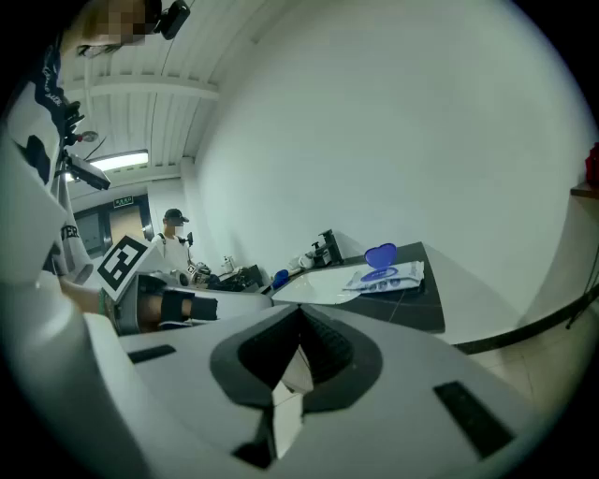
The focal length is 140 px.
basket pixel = not in the image
